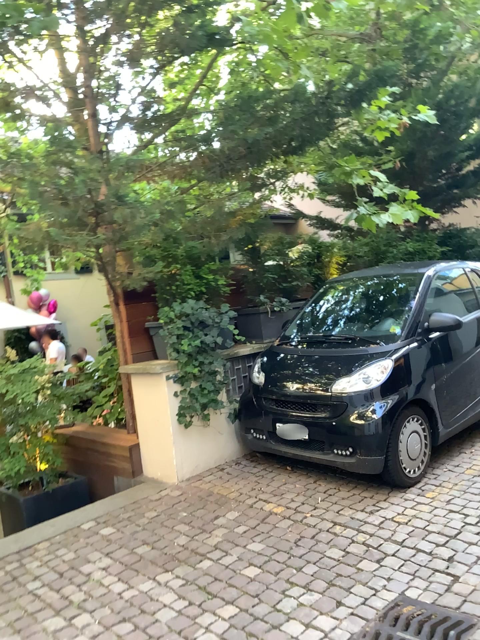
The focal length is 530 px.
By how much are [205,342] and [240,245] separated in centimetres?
99

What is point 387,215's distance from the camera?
4.55 m

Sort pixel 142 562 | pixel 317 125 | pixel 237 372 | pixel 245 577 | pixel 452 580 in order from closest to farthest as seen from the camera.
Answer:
pixel 452 580 → pixel 245 577 → pixel 142 562 → pixel 317 125 → pixel 237 372

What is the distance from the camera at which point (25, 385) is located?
14.8 feet

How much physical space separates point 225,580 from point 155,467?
1731 millimetres

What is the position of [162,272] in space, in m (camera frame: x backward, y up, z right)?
(-4.43, 0.34, -0.63)

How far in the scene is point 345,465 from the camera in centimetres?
363

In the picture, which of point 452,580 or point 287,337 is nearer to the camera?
point 452,580

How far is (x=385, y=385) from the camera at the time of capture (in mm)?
3652

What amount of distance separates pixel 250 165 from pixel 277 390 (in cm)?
184

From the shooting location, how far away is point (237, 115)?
4.11 m

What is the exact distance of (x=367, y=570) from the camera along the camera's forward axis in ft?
8.81

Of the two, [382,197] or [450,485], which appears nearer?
[450,485]

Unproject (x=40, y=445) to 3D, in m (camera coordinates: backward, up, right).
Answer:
(-4.55, -1.12, -1.69)

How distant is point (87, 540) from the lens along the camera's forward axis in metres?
3.33

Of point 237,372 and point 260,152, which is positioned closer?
point 260,152

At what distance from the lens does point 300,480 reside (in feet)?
12.9

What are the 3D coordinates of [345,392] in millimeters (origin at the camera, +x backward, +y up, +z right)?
(-3574, -531, 709)

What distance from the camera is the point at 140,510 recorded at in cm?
370

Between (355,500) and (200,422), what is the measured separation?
1411mm

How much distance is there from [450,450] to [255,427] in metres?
1.53

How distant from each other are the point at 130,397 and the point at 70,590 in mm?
1967

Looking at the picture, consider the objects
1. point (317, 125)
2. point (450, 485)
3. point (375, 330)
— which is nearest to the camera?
point (450, 485)
